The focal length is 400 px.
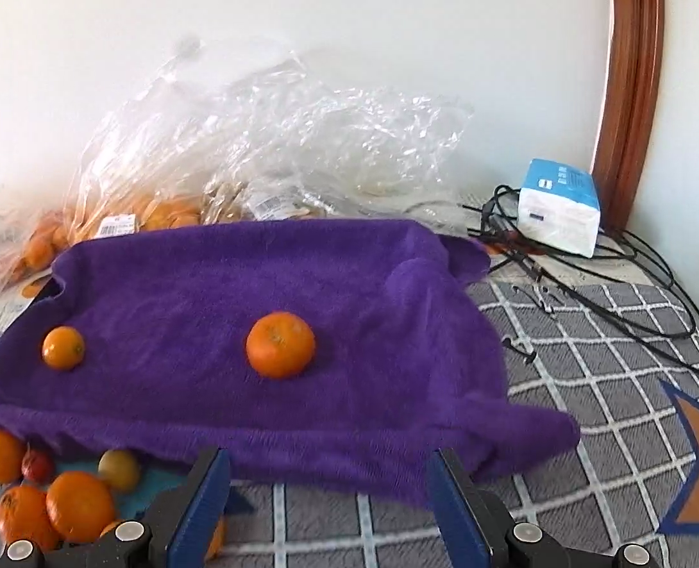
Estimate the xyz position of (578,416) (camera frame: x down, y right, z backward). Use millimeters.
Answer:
(76, 145, -207)

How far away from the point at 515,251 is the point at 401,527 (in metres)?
0.279

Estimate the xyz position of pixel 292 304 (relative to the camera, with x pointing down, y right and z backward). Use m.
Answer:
(0.015, -0.042, -0.293)

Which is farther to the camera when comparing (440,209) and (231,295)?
(440,209)

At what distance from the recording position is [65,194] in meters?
0.428

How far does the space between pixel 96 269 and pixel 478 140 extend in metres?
0.462

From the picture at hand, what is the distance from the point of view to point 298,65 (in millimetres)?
395

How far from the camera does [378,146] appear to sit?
393 mm

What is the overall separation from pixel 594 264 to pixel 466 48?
28.9 centimetres

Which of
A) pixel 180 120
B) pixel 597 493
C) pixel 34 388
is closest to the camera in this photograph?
pixel 597 493

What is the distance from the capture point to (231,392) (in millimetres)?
226

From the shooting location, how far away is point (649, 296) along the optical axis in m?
0.316

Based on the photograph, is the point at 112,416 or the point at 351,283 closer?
the point at 112,416

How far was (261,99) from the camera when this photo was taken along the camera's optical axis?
0.393 metres

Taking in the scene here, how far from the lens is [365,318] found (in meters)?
0.275

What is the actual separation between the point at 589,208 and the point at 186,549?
16.23 inches

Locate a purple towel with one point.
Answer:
(257, 315)

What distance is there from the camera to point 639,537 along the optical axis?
13.7 centimetres
